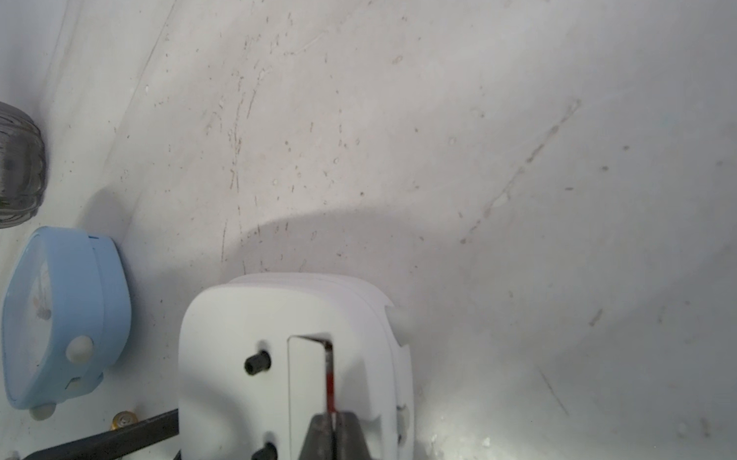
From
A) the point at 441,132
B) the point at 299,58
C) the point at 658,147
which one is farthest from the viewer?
the point at 299,58

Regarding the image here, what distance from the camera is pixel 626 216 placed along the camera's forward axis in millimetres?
107

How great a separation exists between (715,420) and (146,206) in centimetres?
26.4

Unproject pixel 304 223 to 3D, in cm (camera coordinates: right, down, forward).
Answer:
(-3.0, -0.3, 15.1)

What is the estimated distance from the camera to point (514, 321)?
0.117m

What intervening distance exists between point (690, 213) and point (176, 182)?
0.727 feet

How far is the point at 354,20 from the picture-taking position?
0.144m

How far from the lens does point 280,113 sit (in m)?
0.158

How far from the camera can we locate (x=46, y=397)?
0.555ft

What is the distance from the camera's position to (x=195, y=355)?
121 mm

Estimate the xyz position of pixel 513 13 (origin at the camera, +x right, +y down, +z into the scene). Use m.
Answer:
(0.048, -0.068, 0.121)

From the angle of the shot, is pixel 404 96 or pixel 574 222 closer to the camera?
pixel 574 222

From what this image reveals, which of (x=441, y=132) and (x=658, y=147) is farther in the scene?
(x=441, y=132)

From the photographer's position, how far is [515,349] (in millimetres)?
117

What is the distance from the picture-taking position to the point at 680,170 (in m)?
0.103

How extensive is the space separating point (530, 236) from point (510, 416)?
0.189 ft

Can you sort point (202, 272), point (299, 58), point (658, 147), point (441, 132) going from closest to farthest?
1. point (658, 147)
2. point (441, 132)
3. point (299, 58)
4. point (202, 272)

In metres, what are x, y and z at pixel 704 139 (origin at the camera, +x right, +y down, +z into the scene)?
(0.091, -0.023, 0.102)

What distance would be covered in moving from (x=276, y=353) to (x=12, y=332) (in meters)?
0.229

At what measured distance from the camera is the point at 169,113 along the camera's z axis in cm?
19.1

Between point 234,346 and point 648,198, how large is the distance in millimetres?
137

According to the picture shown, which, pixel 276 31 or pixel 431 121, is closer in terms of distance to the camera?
pixel 431 121

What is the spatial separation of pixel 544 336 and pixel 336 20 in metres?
0.142
